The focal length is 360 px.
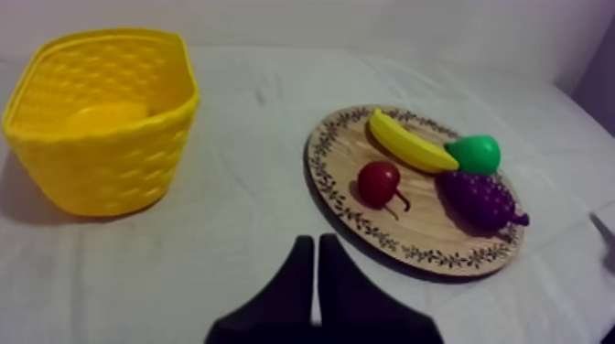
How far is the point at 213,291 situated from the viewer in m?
0.288

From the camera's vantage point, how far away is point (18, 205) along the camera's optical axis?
11.31 inches

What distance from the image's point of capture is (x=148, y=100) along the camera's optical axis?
0.446 metres

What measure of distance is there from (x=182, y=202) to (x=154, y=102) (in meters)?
0.175

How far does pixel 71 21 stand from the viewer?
1.633ft

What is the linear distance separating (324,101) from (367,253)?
0.290 m

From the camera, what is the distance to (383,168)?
15.42 inches

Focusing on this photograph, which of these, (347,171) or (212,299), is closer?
(212,299)

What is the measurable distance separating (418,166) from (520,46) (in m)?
0.800

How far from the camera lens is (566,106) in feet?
3.185

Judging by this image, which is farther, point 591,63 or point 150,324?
point 591,63

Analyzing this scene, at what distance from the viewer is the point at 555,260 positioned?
40.3cm

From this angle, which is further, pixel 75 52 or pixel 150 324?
pixel 75 52

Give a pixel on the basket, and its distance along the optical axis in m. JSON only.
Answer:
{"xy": [101, 119], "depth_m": 0.411}

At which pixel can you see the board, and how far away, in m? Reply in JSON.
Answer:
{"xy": [431, 248], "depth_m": 0.366}

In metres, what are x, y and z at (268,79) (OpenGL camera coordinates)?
(-0.065, 0.162, -0.582)

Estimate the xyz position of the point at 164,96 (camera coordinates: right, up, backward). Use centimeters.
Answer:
(-18.5, 10.2, -42.6)

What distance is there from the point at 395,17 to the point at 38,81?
714 millimetres

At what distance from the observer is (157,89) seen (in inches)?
17.12
